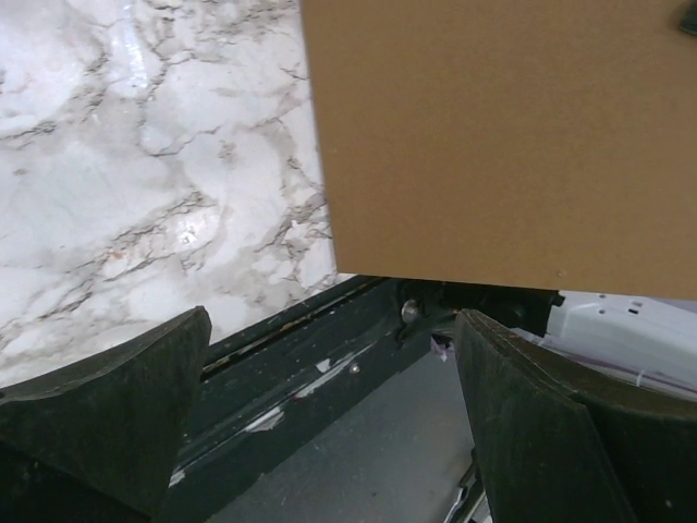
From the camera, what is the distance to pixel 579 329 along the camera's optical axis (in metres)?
0.42

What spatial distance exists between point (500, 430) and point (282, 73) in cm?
31.4

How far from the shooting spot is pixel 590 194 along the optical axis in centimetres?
27.2

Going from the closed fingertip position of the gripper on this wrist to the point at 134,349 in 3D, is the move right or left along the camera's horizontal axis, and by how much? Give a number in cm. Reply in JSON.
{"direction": "left", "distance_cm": 4.7}

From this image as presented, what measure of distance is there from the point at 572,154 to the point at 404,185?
0.401 ft

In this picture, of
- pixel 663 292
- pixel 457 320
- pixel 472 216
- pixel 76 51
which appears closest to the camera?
pixel 457 320

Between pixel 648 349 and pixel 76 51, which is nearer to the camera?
pixel 76 51

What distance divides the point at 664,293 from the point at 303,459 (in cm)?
34.6

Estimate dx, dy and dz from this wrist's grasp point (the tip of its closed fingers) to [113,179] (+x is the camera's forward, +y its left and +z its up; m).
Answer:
(0.116, 0.143, 0.074)

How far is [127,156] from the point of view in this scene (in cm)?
26.8

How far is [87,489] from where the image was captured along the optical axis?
80 mm

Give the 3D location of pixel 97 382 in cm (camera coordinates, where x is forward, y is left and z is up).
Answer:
(8.4, 5.1, -2.3)

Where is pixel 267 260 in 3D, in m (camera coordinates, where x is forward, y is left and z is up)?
(0.358, 0.070, 0.005)

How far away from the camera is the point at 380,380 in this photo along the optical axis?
1.640 feet

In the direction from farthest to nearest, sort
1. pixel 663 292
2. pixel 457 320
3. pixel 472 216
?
pixel 472 216 → pixel 663 292 → pixel 457 320

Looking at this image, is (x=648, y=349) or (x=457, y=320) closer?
(x=457, y=320)

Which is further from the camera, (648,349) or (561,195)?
(648,349)

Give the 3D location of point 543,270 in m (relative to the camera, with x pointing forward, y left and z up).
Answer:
(0.307, -0.139, -0.003)

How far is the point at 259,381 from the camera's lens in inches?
14.88

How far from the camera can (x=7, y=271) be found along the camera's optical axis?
0.774 feet

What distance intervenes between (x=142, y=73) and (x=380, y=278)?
29.7 cm

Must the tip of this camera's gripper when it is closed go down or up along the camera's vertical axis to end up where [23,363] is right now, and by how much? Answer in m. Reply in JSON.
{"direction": "down", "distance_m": 0.038}

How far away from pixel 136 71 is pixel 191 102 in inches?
1.47

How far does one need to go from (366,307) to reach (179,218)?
22.7 centimetres

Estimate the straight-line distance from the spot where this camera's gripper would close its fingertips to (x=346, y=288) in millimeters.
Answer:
286

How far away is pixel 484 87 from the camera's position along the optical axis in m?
0.28

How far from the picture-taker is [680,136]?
238 mm
